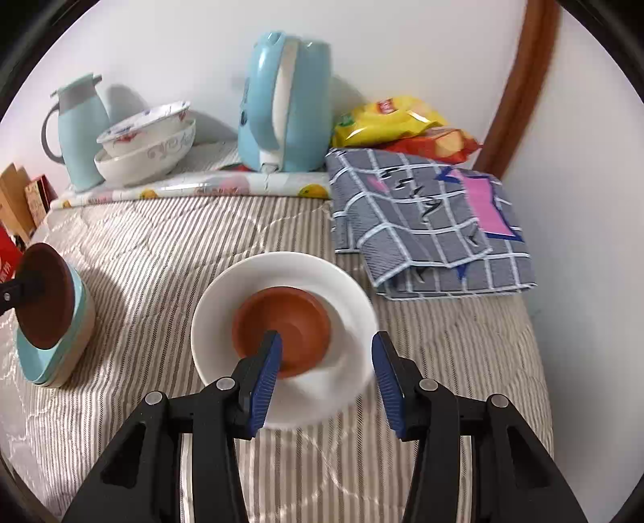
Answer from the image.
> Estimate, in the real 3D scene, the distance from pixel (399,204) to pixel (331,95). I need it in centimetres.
19.3 centimetres
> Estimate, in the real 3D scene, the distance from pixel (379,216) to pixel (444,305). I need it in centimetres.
12.1 centimetres
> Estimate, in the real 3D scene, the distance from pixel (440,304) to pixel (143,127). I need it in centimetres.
44.7 centimetres
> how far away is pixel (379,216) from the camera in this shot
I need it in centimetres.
21.7 centimetres
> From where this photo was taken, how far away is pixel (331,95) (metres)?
0.283 metres
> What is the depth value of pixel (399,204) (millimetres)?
257 millimetres
